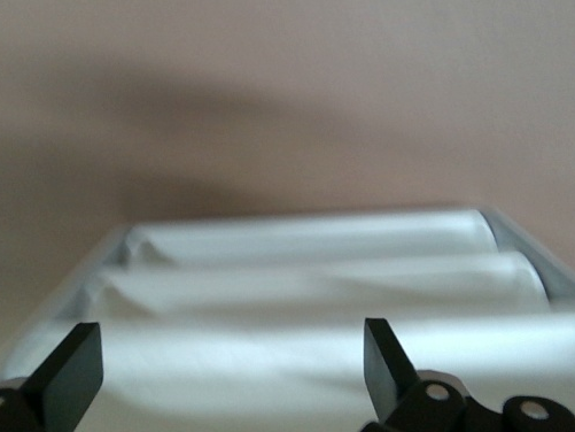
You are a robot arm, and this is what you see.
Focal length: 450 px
With a tolerance of 2 centimetres, is the gripper pointed at the white drawer ridges at (305, 283)? (Y/N)
N
what's the forward distance to the white drawer ridges at (305, 283) from the fingertips along the gripper's pointing direction
approximately 9.3 centimetres
